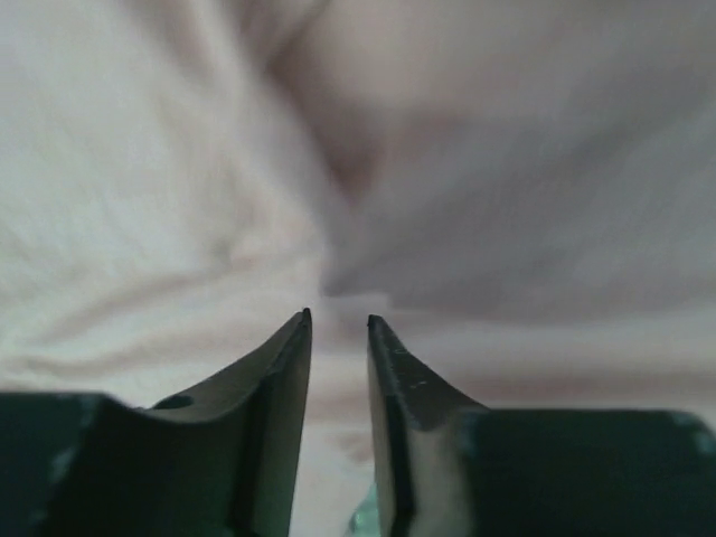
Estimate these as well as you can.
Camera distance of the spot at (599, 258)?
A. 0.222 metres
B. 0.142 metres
B. 0.142 metres
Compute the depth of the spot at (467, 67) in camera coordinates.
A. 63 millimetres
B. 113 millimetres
B. 113 millimetres
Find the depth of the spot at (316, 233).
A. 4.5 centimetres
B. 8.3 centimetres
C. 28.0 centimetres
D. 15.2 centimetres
D. 15.2 centimetres
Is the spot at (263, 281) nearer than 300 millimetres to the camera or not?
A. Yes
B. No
A. Yes
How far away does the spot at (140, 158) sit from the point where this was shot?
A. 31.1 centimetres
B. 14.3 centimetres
B. 14.3 centimetres
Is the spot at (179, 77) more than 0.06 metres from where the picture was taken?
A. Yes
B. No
A. Yes
